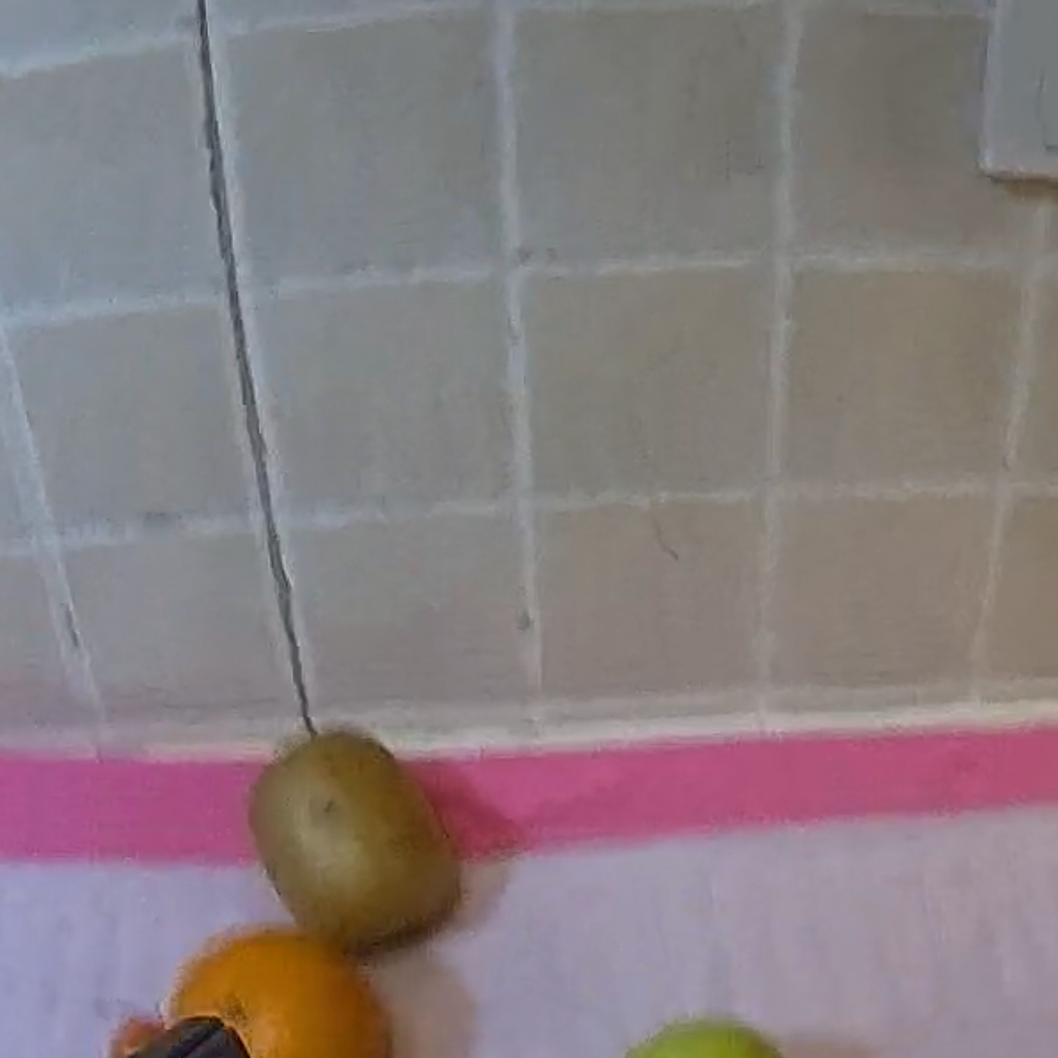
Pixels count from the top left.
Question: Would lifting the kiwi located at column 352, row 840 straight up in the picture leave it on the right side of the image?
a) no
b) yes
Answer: a) no

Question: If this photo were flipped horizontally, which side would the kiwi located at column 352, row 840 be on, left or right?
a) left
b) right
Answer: b) right

